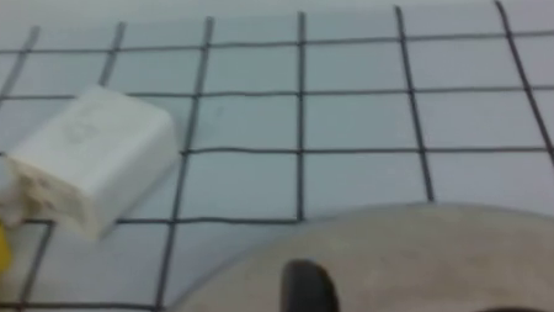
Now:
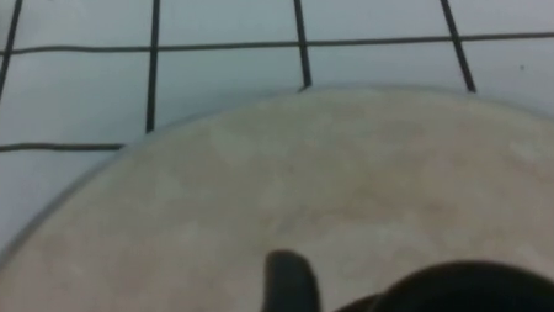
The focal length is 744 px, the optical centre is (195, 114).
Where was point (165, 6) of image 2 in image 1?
[308, 121]
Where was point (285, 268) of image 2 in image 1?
on the gripper
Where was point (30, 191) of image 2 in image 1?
[210, 251]
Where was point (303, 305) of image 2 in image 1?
on the gripper
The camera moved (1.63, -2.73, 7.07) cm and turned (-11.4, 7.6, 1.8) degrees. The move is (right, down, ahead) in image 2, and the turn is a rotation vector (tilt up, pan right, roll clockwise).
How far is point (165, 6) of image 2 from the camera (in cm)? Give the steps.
Same point in image 1: (308, 121)
Lens distortion: small
Without the rotation = (308, 121) rotated by (11.4, -7.6, -1.8) degrees = (207, -30)
Parallax in x = 207 - 165 = 42 px
Pixels from centre = 207 - 195 = 12 px
Depth = (focal length × move right - pixels from centre × move ahead) / parallax = (744 × 1.63 - 12 × 7.07) / 42 = (1212.72 - 84.84) / 42 = 1127.88 / 42 = 26.9 cm
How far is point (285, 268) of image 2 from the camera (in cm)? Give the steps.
Same point in image 1: it moves with the camera, so can't triangulate
Depth by eye ≈ 11.2 cm
